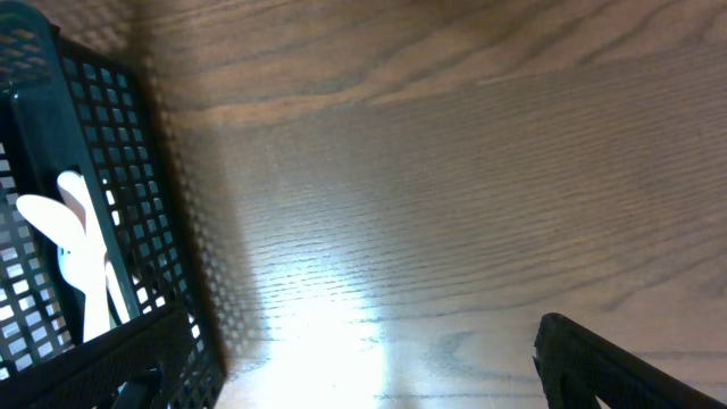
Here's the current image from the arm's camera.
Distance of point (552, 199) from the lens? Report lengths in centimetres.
26.1 centimetres.

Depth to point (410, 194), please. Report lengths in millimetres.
267 millimetres.

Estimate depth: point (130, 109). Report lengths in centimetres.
24.5 centimetres.

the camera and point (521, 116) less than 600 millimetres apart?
Yes.

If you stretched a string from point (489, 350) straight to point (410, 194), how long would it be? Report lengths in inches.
5.4 inches.

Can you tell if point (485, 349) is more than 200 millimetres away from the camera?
Yes.

